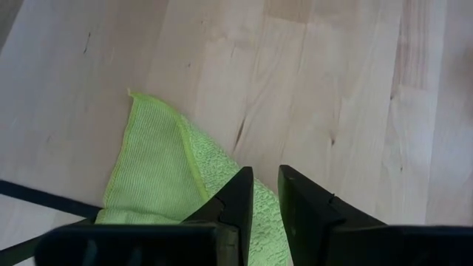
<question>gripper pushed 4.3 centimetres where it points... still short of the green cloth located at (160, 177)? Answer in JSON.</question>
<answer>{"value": true}</answer>
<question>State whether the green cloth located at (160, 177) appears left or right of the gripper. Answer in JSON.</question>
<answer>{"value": "left"}</answer>
